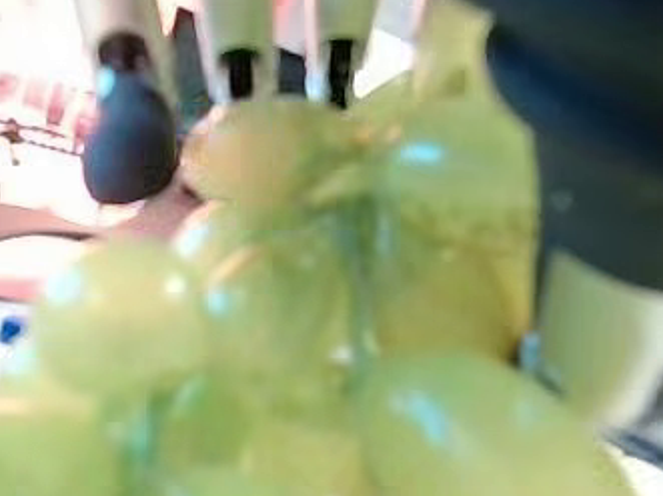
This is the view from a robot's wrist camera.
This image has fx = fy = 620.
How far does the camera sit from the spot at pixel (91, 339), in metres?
It's 0.072 metres away.
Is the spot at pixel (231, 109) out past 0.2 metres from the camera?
no
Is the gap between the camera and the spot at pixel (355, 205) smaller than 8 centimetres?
no
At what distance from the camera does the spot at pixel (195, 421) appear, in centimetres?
Approximately 8.4 centimetres.
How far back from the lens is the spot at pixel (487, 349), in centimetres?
Roughly 9.0 centimetres from the viewpoint.
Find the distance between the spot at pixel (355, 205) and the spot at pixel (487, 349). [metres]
Just about 0.032 metres.
